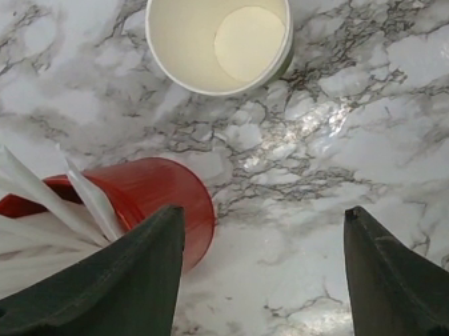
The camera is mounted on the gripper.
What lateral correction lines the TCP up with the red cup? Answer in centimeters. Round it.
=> left by 9 centimeters
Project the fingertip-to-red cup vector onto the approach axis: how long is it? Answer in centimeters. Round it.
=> 12 centimeters
